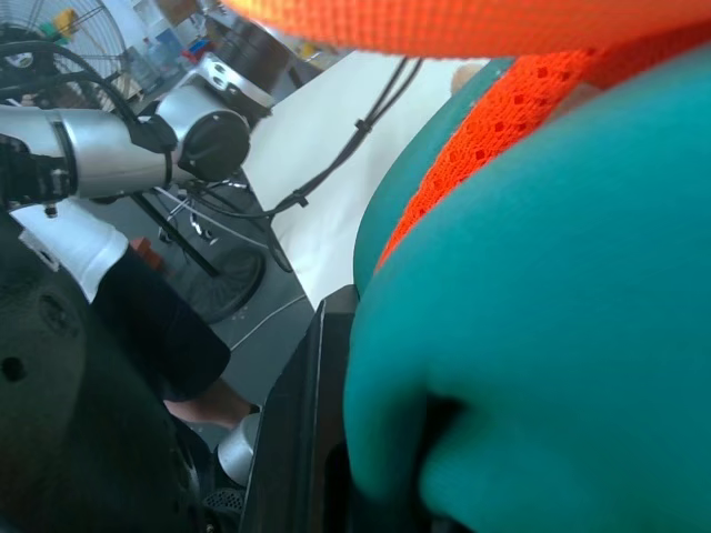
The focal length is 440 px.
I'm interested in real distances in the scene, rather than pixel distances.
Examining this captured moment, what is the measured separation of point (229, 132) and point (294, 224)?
0.135 metres

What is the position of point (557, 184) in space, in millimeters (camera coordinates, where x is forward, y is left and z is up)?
(45, -21, 8)

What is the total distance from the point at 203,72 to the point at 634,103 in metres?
0.358

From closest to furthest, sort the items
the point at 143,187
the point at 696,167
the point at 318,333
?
1. the point at 696,167
2. the point at 318,333
3. the point at 143,187

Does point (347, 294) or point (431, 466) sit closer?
point (431, 466)

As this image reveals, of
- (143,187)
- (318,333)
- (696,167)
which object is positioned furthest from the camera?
(143,187)

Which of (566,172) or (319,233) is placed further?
(319,233)

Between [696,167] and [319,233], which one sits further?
[319,233]

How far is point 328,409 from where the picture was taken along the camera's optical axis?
6.3cm

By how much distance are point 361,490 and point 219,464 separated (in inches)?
19.81

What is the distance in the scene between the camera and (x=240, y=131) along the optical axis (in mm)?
356

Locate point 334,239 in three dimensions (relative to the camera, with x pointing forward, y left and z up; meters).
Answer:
(0.409, 0.014, 0.025)

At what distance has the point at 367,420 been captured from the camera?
5.5cm

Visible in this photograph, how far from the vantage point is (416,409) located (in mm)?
54

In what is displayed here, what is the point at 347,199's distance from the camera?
0.444 m

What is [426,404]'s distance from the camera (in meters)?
0.055

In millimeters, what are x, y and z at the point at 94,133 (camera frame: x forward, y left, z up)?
(306, 180, 94)

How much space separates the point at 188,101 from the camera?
1.101 ft

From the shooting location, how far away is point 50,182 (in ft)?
0.961

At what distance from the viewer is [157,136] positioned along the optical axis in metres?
0.328

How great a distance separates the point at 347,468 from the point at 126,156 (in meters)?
0.325

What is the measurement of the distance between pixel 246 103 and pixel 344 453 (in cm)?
34.1

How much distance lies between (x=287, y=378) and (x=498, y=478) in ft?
0.110
